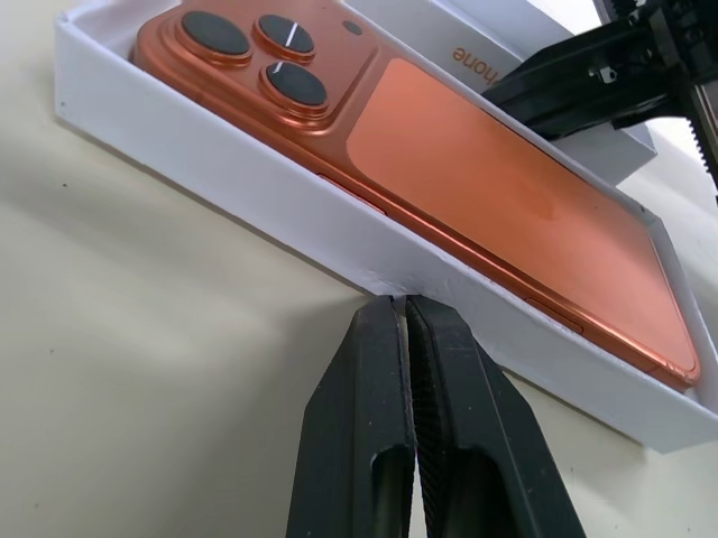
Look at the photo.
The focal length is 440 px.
(1) Looking at this photo, what's the depth of the white box at (338, 230), in mm?
Solution: 92 mm
(2) What distance is there between the white box at (338, 230) and the point at (660, 423), in mm?
Solution: 94 mm
(3) Guess how far the point at (206, 72) is from the lens. Use mm.
Solution: 85 mm
